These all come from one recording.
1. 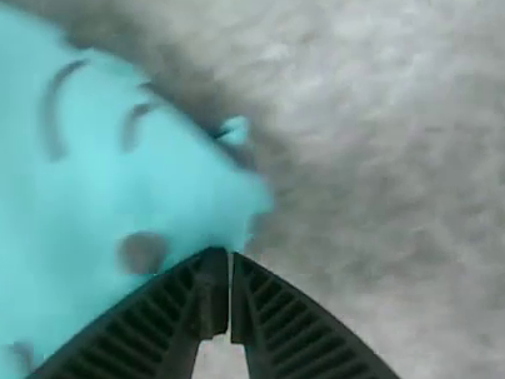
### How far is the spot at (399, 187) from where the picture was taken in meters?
0.131

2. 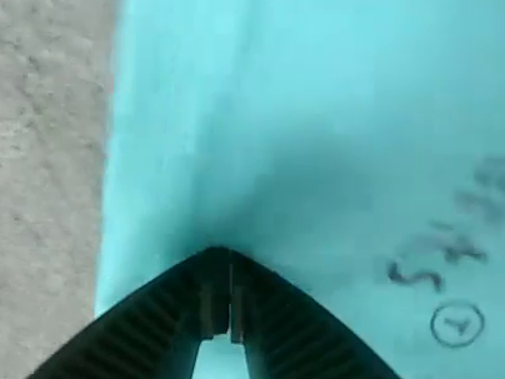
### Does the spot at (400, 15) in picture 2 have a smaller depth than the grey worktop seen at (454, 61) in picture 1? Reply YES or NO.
YES

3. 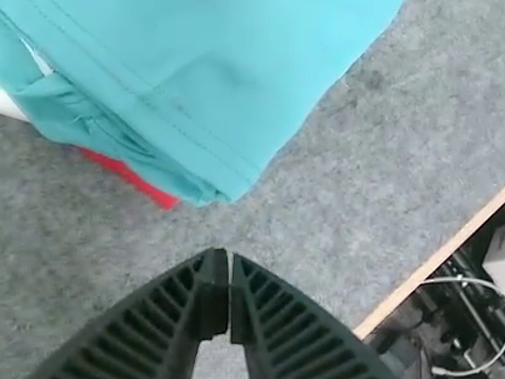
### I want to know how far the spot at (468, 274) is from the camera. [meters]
1.030

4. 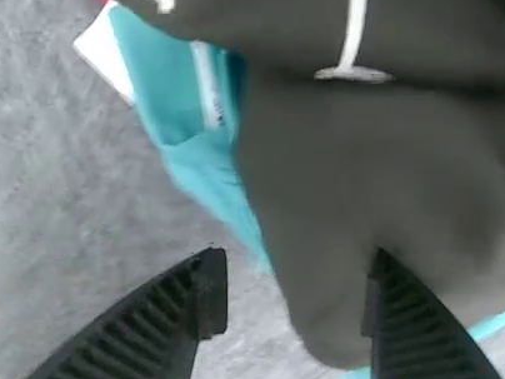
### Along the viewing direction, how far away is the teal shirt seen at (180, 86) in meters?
0.160

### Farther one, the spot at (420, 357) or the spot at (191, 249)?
spot at (191, 249)

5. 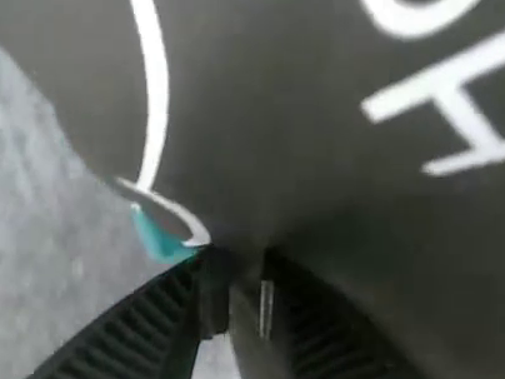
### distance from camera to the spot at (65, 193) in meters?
0.168

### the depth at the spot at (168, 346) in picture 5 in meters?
0.099

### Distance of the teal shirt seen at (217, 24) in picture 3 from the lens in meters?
0.225

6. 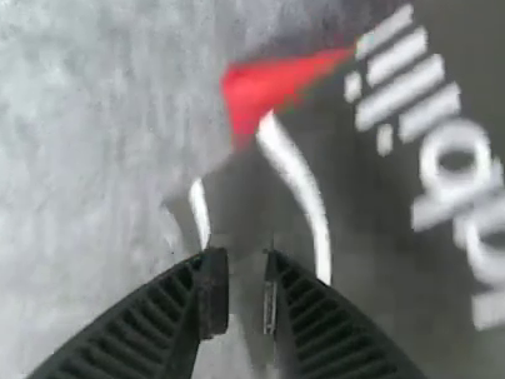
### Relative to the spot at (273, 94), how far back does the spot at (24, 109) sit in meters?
0.028

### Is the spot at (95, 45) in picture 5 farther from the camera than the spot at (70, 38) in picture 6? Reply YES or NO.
NO

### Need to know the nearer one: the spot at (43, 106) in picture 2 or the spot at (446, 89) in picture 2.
spot at (446, 89) in picture 2

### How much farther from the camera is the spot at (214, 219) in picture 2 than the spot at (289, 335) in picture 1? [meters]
0.027

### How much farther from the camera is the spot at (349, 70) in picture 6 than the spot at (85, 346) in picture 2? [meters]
0.041

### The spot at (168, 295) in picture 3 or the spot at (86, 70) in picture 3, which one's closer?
spot at (168, 295) in picture 3

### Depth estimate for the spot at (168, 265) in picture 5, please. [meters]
0.177

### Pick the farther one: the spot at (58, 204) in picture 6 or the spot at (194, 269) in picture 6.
spot at (58, 204) in picture 6

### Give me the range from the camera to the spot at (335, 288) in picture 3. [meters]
0.308

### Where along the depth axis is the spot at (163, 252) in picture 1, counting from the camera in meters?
0.120

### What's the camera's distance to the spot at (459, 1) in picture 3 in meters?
0.342

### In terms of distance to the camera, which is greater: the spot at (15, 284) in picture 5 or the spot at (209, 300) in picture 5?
spot at (15, 284) in picture 5

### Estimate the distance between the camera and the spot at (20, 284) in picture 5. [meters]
0.184

